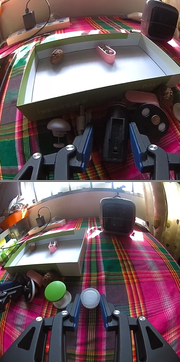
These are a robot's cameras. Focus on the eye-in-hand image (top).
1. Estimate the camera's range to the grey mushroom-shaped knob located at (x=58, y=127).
Around 4.2 in
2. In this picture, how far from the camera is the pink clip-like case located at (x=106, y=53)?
Around 7.7 in
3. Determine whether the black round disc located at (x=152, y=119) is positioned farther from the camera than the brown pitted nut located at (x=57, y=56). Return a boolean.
False
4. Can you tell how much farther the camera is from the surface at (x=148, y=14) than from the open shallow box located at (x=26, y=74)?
Around 3.1 in
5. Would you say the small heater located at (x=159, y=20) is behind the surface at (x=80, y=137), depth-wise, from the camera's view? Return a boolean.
True
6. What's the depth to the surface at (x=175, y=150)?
Around 3.8 in
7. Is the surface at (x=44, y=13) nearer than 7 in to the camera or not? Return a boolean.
False
